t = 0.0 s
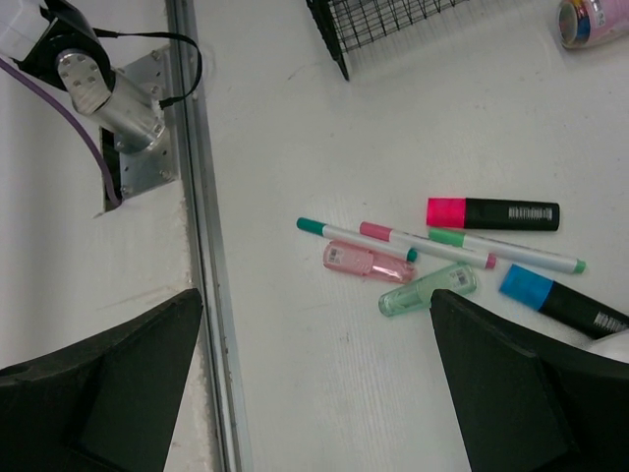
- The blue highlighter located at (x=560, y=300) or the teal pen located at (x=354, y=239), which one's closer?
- The blue highlighter.
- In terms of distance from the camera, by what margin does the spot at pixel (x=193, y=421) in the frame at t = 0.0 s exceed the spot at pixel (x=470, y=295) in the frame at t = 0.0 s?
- 2.2in.
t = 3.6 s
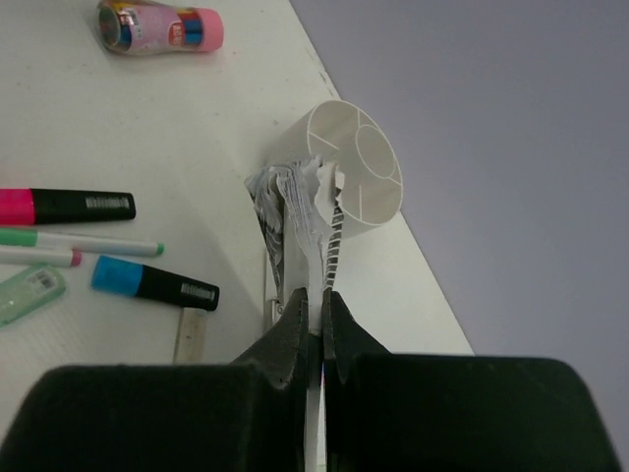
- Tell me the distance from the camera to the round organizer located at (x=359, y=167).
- 15.4in.
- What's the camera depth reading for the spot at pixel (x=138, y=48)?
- 14.1in.
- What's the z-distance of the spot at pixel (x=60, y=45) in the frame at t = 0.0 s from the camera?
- 13.8in.
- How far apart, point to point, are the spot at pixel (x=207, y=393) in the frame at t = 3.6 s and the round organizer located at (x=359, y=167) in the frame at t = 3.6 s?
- 14.6in.
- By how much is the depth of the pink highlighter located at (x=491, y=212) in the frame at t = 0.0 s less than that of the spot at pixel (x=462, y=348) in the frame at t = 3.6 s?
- 11.8in.
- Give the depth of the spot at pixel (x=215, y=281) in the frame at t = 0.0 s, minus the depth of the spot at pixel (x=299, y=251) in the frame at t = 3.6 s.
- 10.5in.
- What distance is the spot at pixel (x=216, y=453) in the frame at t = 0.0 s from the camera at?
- 14.5in.
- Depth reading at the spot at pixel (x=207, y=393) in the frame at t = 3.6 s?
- 1.3in.
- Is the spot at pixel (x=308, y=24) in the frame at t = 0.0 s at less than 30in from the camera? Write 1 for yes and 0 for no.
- 1
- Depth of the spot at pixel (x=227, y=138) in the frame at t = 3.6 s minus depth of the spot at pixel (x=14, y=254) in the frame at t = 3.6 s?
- 6.5in.
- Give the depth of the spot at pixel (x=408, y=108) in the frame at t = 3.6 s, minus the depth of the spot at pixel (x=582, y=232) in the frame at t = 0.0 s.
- 9.4in.
